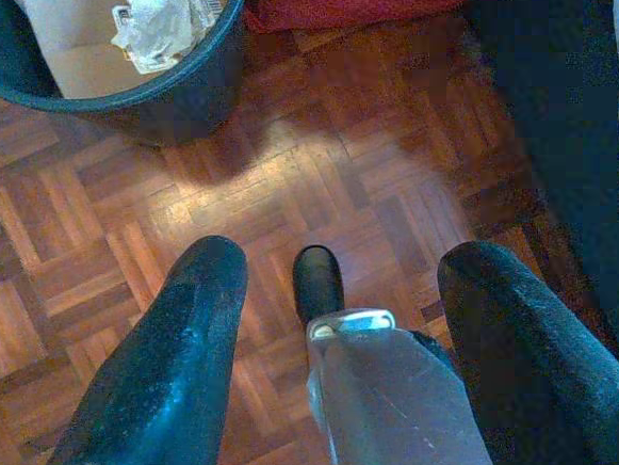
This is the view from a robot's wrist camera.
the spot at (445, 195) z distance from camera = 653 millimeters
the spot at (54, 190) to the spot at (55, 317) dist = 187 millimeters
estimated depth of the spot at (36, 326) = 624 millimeters
